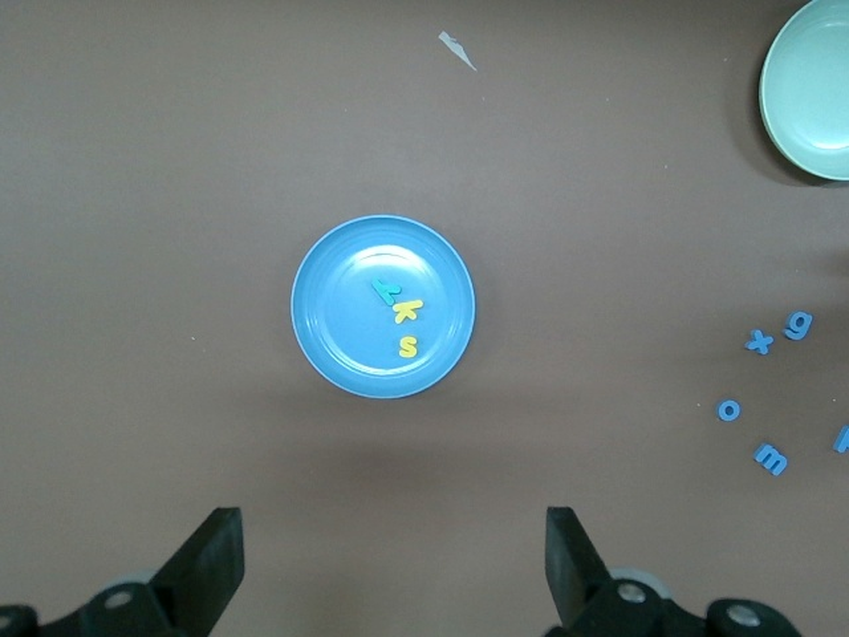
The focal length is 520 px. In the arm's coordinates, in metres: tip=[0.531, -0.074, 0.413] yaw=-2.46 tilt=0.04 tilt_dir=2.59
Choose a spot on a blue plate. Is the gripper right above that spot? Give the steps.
Blue plate: at (381, 291)
Spot straight below the gripper: (414, 332)
Gap right in the picture ≈ -0.035 m
Gap up in the picture ≈ 0.046 m
Picture right, in the arm's axes = (cos(yaw), sin(yaw)) = (cos(-2.46), sin(-2.46)) = (-0.777, -0.630)
Picture up, in the arm's axes = (-sin(yaw), cos(yaw)) = (0.630, -0.777)
Move = gap right · picture right + gap up · picture up = -0.035 · (-0.777, -0.630) + 0.046 · (0.630, -0.777) = (0.056, -0.014) m
New position = tip + move = (0.531, -0.074) + (0.056, -0.014) = (0.587, -0.088) m
Distance to move = √(0.056² + (-0.014)²) = 0.058 m
Lined up (within 0.02 m)? 0.058 ≥ 0.02, so no
